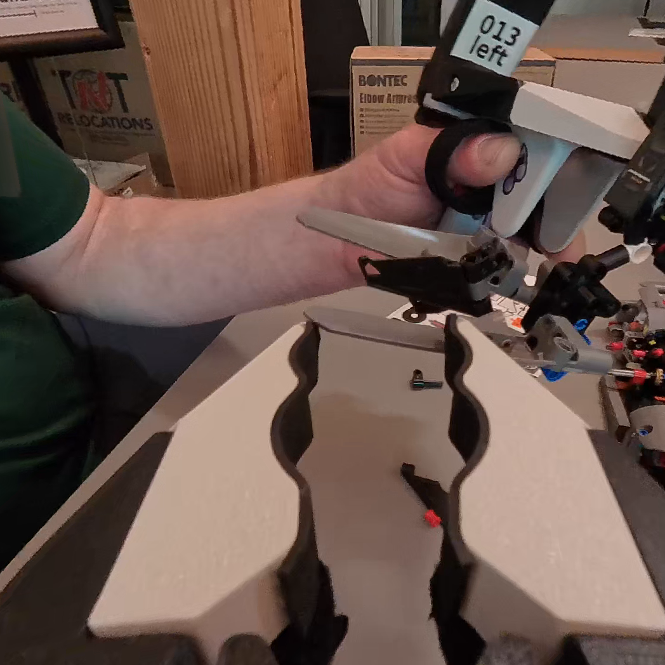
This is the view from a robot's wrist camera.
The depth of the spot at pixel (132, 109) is 2817 millimetres.
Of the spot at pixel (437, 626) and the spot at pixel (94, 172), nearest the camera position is the spot at pixel (437, 626).
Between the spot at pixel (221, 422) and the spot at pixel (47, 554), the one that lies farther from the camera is the spot at pixel (221, 422).
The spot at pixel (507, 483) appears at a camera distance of 78 millimetres.
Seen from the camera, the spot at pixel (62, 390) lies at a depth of 397 millimetres.
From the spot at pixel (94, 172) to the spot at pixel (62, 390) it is 2505 millimetres.
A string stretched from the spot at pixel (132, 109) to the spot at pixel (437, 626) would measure 3047 millimetres.
